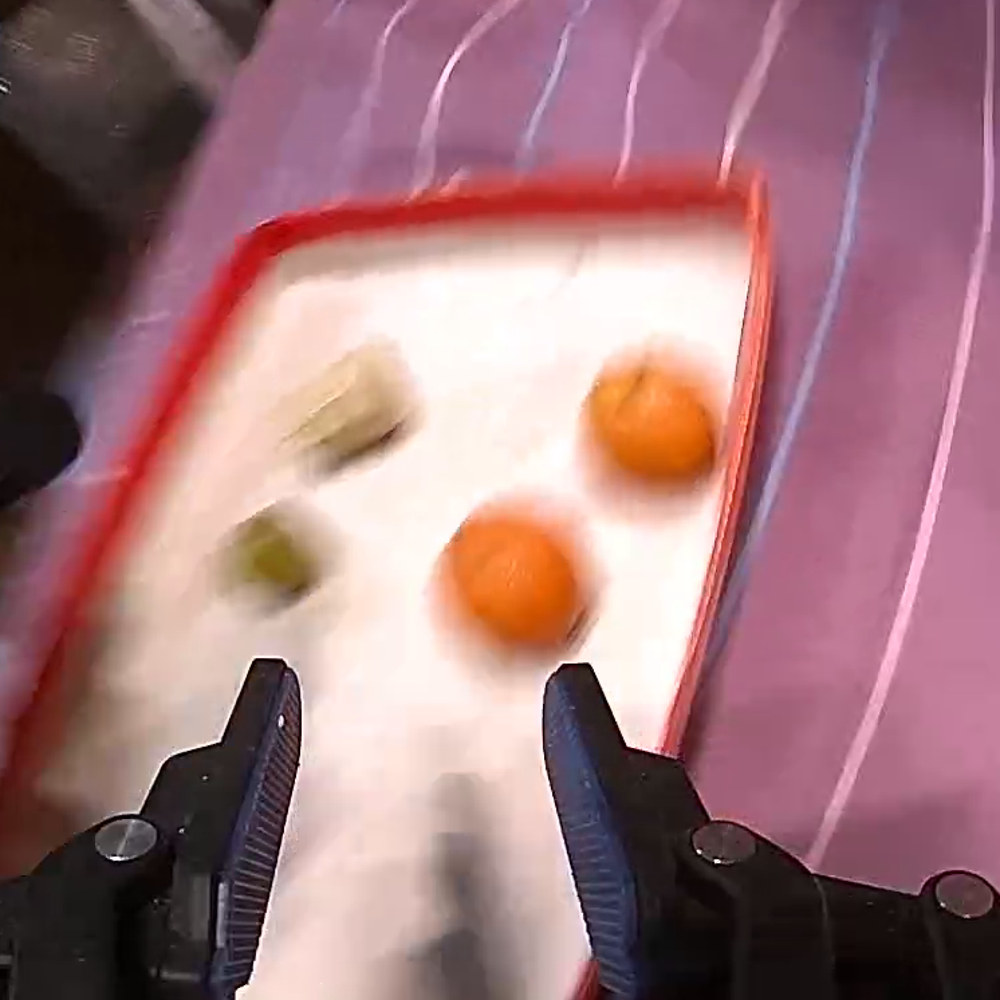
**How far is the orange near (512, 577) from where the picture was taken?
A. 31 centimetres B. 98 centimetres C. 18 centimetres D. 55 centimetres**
C.

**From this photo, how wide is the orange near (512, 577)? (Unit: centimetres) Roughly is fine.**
3 centimetres

